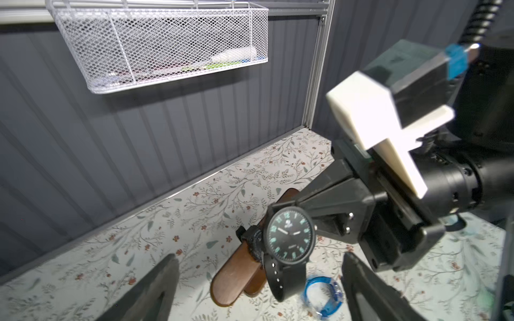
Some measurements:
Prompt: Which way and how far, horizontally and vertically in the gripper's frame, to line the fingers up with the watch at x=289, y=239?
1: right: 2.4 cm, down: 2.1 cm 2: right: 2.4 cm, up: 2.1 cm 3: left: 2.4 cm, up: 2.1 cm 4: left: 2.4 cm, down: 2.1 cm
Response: 1: right: 2.4 cm, down: 2.1 cm

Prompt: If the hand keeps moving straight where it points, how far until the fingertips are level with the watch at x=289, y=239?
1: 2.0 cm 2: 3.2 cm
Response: 2: 3.2 cm

